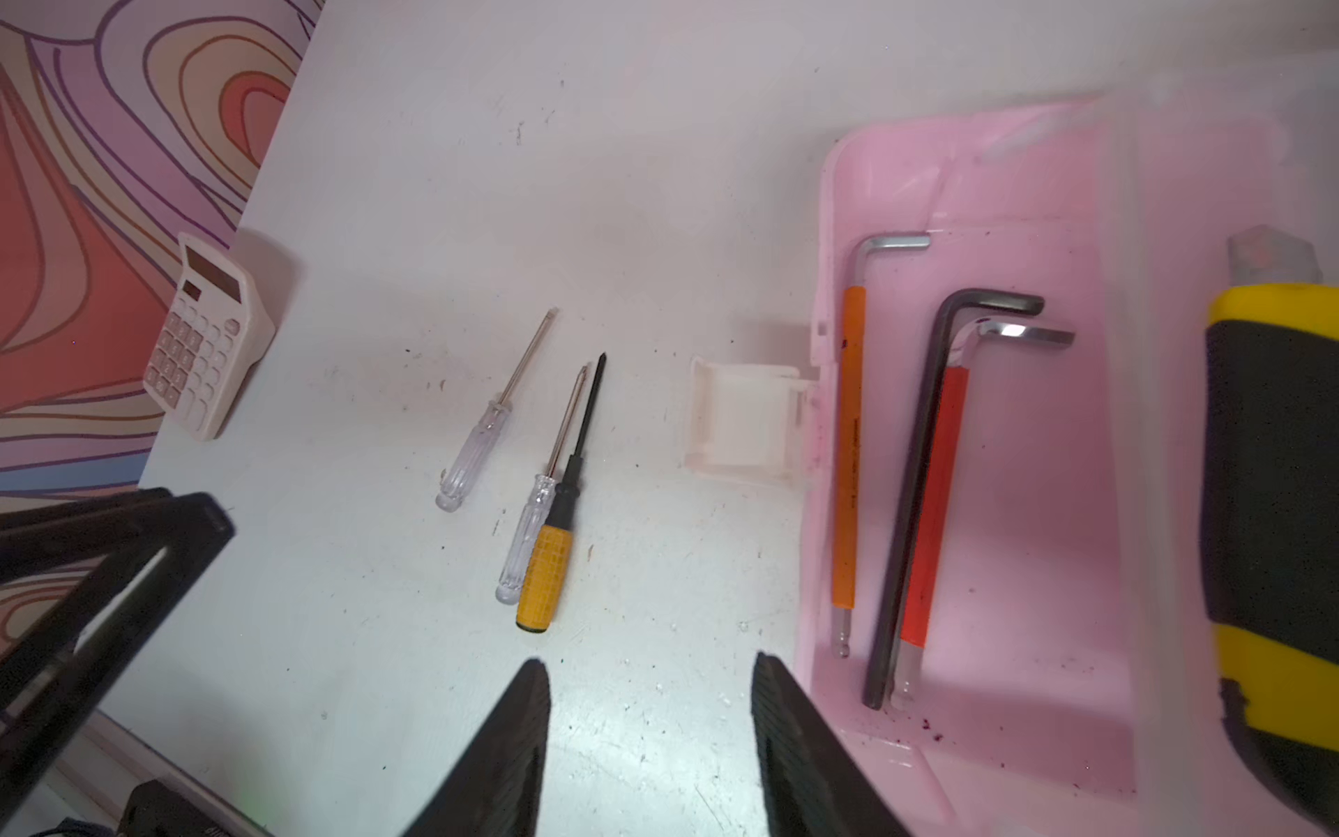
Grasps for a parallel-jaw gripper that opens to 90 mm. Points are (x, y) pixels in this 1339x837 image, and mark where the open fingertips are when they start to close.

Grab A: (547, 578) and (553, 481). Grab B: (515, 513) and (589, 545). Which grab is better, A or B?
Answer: B

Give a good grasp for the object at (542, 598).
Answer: [[523, 483], [596, 516]]

